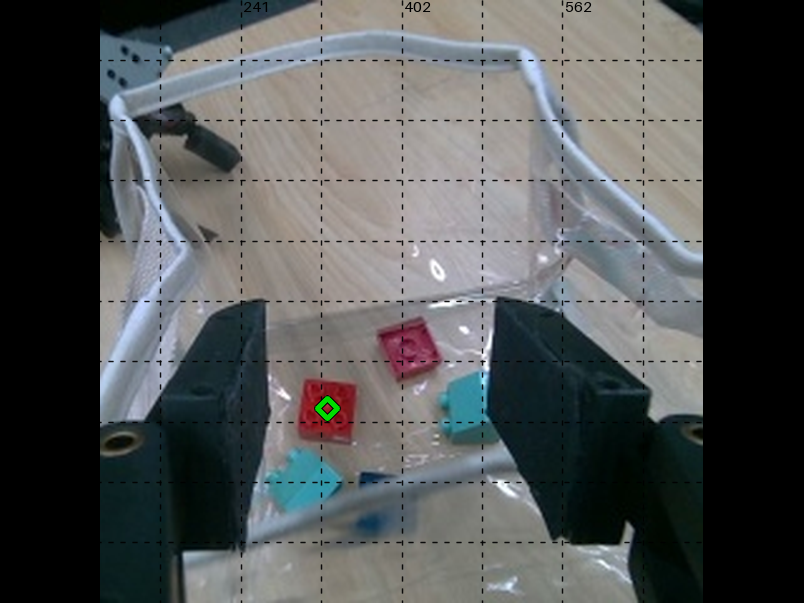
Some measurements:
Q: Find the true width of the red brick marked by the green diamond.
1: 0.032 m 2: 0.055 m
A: 1
